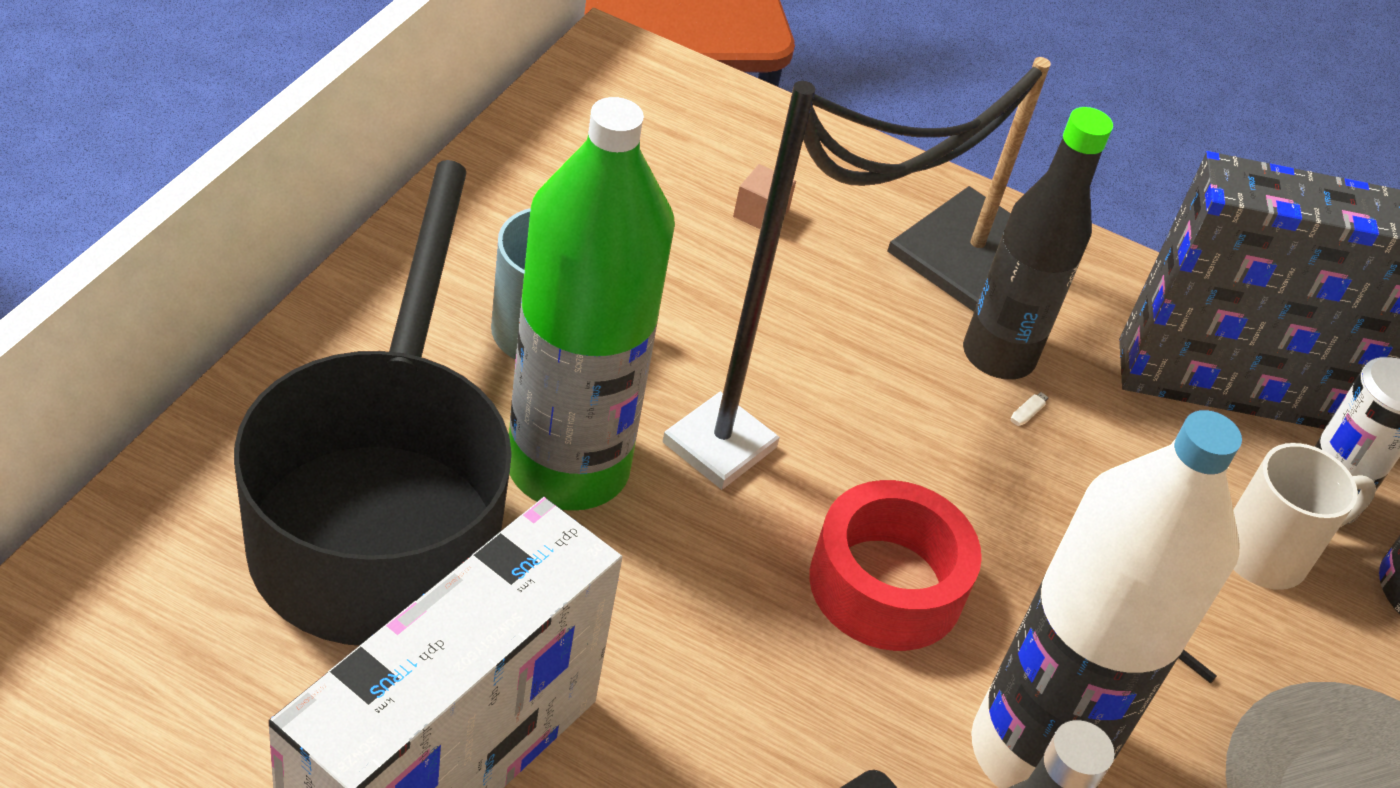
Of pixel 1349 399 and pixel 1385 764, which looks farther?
pixel 1349 399

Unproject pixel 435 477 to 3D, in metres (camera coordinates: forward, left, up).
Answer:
(1.178, 0.182, -0.057)

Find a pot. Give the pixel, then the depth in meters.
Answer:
(372, 466), 1.177 meters

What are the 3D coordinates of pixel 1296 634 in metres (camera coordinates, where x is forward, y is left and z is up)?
(1.201, -0.417, -0.168)

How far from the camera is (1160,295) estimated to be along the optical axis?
50.54 inches

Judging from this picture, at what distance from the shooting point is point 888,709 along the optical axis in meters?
1.11

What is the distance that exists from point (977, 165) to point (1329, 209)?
160.7 centimetres

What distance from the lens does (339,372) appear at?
1128 millimetres

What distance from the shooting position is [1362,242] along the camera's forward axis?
120.7 cm

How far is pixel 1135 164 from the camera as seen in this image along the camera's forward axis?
2.86 metres

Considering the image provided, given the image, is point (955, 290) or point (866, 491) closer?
point (866, 491)

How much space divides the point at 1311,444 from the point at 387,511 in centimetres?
70.8

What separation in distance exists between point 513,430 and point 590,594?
0.745ft

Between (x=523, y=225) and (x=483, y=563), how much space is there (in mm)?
373

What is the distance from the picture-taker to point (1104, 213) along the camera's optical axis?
2763mm

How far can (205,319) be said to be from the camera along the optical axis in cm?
121.3

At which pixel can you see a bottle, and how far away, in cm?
[589, 315], 104.2 cm

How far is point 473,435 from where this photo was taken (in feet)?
3.76

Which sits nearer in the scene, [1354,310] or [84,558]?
[84,558]
